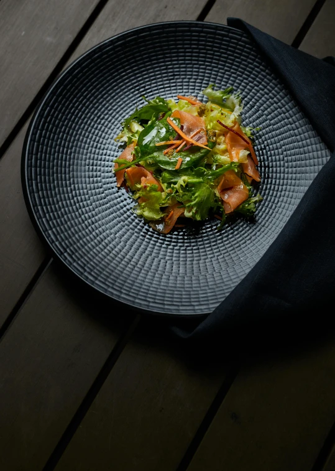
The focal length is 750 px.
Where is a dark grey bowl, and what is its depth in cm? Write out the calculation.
Position in the image: (107, 211)
Edges: (87, 280), (241, 34)
Span in pixels = √((241 − 87)² + (280 − 34)²) = 290 px
True span ≈ 26.6 cm
Distance = focal length × true span ÷ span in pixels = 750 × 26.6 ÷ 290 = 68.8 cm
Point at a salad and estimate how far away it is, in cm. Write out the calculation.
Position in the image: (188, 159)
Edges: (114, 170), (254, 152)
Span in pixels = √((254 − 114)² + (170 − 152)²) = 141 px
True span ≈ 12.8 cm
Distance = focal length × true span ÷ span in pixels = 750 × 12.8 ÷ 141 = 68.1 cm
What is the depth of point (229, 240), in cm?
68.3
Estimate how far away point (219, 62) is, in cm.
70.9
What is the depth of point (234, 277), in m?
0.673
